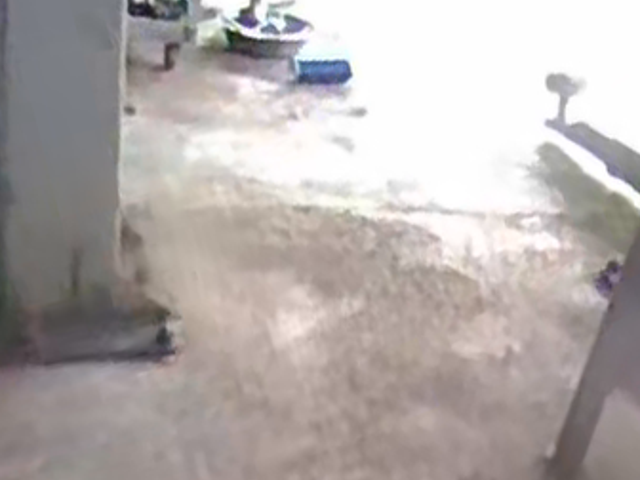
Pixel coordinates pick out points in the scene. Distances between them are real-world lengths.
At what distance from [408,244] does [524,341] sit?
341 millimetres

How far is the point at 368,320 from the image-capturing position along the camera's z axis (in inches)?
83.49

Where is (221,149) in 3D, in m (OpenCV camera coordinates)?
(-0.201, -0.186, 2.775)

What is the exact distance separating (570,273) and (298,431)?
0.922 m

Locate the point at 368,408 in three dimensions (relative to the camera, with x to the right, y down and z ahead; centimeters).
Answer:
(6.4, 22.2, 174.5)

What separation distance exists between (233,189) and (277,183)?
11.9cm

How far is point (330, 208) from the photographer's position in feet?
8.290

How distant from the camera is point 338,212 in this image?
250.1 centimetres

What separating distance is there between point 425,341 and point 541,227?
2.214ft

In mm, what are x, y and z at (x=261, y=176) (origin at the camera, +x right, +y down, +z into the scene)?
(-118, -131, 2751)

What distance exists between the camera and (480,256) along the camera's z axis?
8.479 ft

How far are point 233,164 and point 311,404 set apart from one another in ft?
3.663

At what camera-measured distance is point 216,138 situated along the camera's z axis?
9.317 ft

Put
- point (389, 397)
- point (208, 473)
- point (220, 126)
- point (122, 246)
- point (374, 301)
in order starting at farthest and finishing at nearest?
1. point (220, 126)
2. point (122, 246)
3. point (374, 301)
4. point (389, 397)
5. point (208, 473)

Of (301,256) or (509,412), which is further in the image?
(301,256)

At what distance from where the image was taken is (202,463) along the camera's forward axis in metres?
1.587

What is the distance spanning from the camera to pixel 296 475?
1.723 meters

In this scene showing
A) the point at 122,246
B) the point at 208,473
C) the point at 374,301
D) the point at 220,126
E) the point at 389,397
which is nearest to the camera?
the point at 208,473

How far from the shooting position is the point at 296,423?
1728mm

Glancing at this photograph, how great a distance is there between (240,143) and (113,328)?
85.1cm

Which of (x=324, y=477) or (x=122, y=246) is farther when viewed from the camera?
(x=122, y=246)

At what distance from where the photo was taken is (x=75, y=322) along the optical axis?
6.705 feet
